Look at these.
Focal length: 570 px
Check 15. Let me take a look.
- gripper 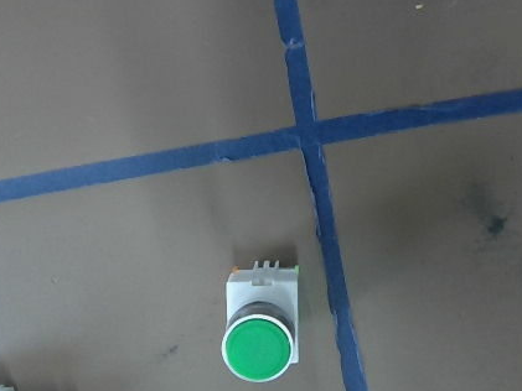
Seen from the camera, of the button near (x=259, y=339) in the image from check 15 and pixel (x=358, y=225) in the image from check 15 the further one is pixel (x=358, y=225) in the image from check 15.
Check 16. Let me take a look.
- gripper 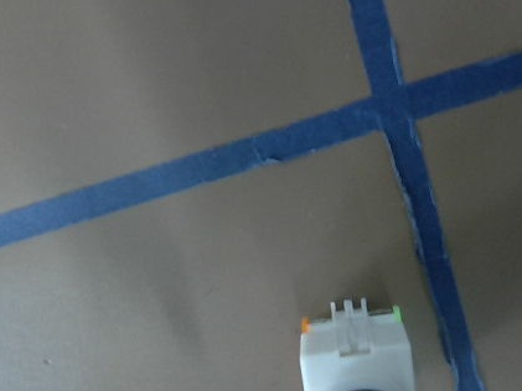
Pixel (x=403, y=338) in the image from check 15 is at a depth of 11 inches.
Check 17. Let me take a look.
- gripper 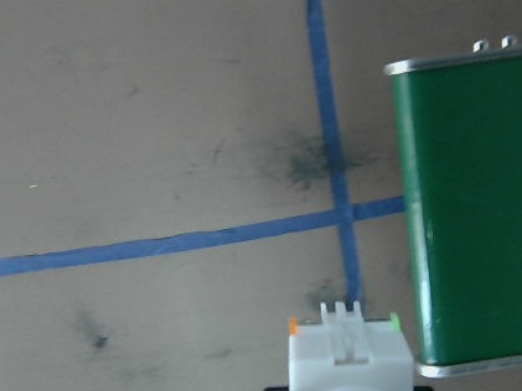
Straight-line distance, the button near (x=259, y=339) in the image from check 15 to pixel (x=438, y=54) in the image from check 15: 6 inches.
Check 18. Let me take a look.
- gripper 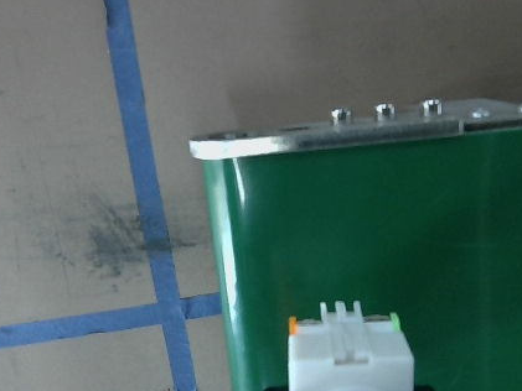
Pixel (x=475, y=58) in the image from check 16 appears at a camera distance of 6 inches.
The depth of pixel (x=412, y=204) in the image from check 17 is 11 inches.
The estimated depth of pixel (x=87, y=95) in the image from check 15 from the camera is 10 inches.
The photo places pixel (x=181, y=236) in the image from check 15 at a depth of 11 inches.
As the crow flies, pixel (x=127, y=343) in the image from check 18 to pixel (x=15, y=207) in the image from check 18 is 3 inches.
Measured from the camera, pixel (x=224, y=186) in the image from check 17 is 14 inches away.
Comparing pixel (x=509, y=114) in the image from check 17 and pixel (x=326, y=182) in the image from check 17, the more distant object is pixel (x=326, y=182) in the image from check 17.
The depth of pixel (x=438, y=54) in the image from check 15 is 10 inches.
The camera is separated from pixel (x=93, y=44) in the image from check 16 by 7 inches.
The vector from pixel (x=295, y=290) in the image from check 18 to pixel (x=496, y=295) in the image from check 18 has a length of 3 inches.
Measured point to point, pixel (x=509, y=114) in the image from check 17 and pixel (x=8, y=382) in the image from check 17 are 13 inches apart.
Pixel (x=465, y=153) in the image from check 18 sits 7 inches from the camera.
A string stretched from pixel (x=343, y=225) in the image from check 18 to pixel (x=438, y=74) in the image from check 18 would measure 4 inches.
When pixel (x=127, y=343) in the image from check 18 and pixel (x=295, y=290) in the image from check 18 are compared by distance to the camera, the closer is pixel (x=295, y=290) in the image from check 18.
